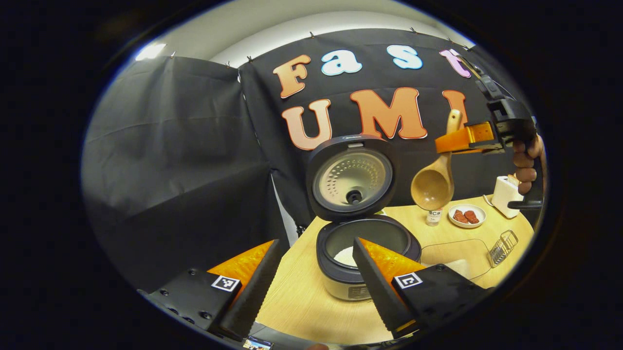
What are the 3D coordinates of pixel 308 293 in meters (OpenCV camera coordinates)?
(-0.006, 0.339, 0.298)

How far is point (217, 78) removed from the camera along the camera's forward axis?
753 mm

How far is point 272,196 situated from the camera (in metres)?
1.14

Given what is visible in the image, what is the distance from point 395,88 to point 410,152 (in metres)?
0.38

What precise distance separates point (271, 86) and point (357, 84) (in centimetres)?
59.4

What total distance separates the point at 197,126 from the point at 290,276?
898 millimetres

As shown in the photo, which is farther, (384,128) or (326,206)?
(384,128)

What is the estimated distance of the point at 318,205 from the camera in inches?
15.37

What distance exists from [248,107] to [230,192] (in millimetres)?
742

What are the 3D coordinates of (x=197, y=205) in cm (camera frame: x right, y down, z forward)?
(-54.3, 14.7, 59.2)

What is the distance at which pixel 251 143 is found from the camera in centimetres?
100.9

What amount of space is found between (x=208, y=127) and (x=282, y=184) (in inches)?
28.07

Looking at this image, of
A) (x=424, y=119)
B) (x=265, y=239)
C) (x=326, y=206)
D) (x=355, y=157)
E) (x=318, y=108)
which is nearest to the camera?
(x=355, y=157)

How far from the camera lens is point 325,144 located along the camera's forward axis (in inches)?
12.08

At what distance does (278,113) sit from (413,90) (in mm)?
840

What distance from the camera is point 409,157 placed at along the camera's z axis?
0.65 m

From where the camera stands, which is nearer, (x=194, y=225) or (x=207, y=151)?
(x=194, y=225)

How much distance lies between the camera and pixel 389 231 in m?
0.34

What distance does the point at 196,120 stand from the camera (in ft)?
2.07

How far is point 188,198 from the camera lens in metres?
0.55

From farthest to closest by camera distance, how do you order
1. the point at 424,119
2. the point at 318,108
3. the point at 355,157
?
the point at 318,108 → the point at 424,119 → the point at 355,157

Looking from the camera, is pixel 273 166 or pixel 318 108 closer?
pixel 318 108

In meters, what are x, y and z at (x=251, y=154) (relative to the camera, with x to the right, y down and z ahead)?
(-0.405, -0.184, 0.988)
